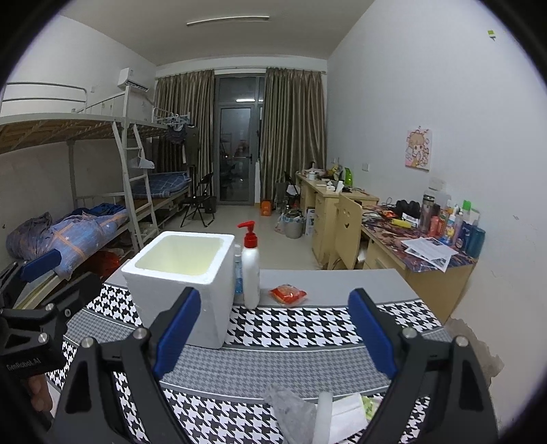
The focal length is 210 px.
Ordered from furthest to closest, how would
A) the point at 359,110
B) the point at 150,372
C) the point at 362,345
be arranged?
the point at 359,110 > the point at 362,345 > the point at 150,372

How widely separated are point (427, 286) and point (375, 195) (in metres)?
1.41

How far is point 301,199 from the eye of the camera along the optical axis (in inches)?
118.97

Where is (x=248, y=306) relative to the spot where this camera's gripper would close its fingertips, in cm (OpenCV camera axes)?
(-5.7, 13.0, 32.1)

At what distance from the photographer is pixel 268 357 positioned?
0.33m

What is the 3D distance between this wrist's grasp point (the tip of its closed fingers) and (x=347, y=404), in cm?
24.8

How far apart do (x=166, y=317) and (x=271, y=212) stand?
141.31 inches

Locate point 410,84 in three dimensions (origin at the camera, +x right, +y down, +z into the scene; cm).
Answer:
(107.6, -116.3, 106.1)

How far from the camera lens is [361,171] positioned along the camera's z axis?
2.20 m

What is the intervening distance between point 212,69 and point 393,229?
4022 mm

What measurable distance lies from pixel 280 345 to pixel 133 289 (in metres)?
0.29

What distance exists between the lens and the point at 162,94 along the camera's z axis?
9.914 ft

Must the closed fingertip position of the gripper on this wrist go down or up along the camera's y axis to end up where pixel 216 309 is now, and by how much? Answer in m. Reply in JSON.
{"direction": "down", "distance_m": 0.086}

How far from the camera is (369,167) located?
2.00 meters

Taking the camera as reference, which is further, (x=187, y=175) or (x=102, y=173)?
(x=187, y=175)

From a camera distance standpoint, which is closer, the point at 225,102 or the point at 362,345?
the point at 362,345

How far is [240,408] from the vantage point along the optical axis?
0.23m

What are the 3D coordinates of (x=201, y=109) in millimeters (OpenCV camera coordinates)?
(-1310, -2263, 3195)

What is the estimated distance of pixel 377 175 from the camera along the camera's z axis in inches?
72.44

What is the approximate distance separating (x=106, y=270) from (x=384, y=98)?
3.03 metres

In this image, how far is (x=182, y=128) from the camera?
8.294 feet

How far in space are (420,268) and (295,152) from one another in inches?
131.94

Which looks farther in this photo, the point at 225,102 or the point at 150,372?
the point at 225,102

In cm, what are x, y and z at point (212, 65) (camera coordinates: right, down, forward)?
(-114.6, -316.1, 289.5)

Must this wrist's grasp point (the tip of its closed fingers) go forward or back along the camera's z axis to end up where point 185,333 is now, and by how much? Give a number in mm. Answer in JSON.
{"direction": "back", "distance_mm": 43}

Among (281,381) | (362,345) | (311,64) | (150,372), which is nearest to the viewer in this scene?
(150,372)

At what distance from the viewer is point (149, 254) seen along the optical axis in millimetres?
356
